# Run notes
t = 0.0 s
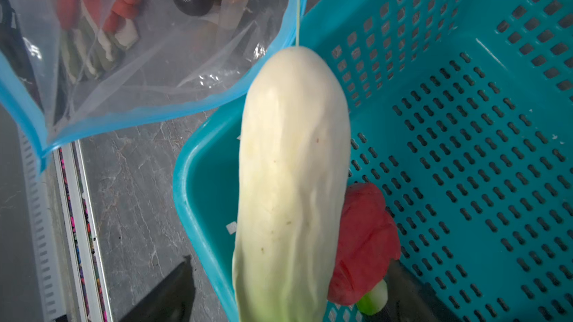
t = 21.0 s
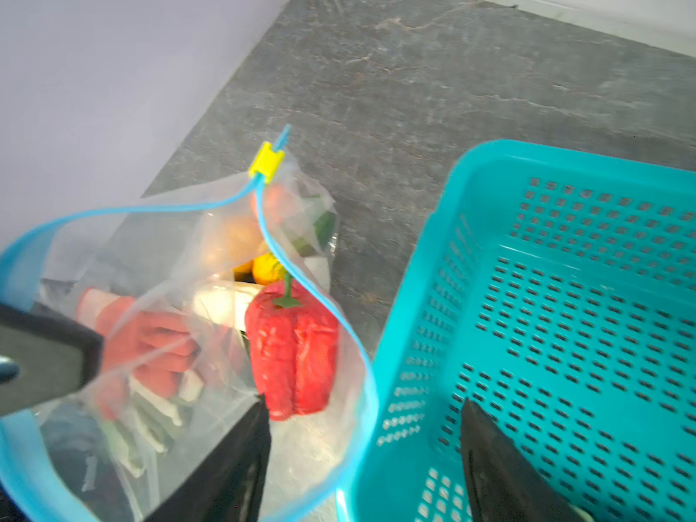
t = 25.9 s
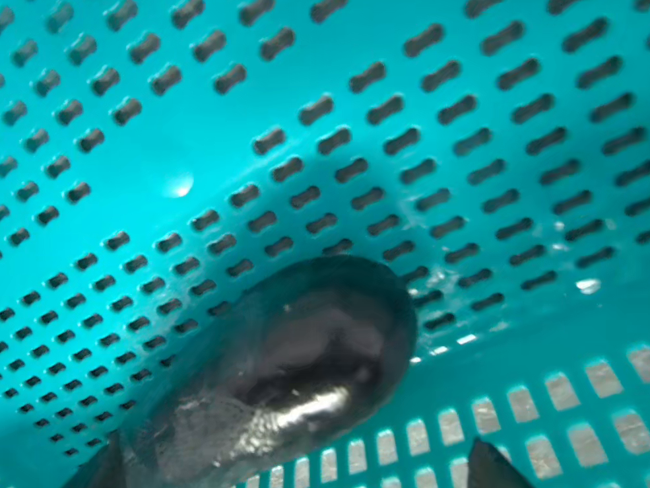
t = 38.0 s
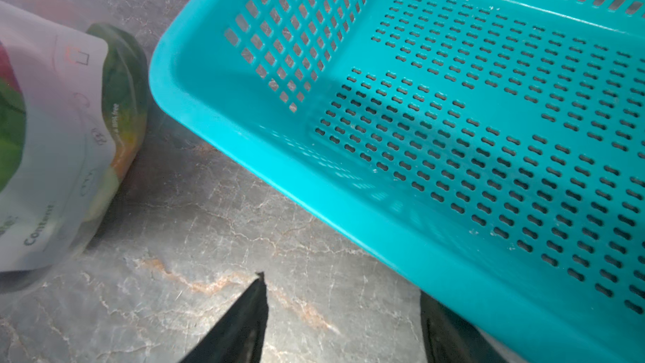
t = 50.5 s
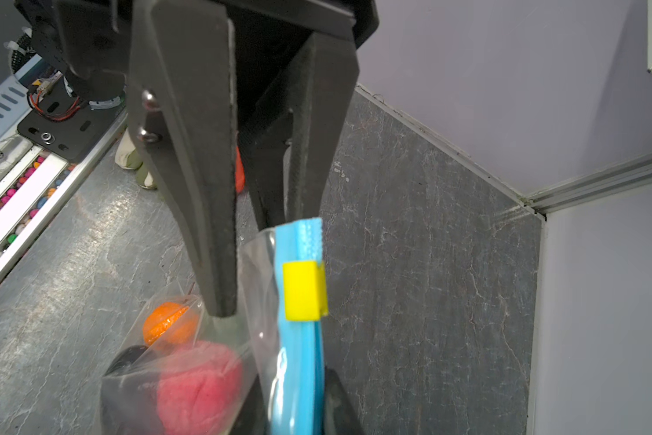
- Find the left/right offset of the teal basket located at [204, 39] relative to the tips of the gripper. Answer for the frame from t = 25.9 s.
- left 0.9 inches
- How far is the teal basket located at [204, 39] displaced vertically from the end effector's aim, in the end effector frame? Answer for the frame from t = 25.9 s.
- up 2.9 inches
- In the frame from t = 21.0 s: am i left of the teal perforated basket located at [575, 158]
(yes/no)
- yes
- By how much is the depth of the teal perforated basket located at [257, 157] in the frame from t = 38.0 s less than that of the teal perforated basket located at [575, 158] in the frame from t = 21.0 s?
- 3.8 inches
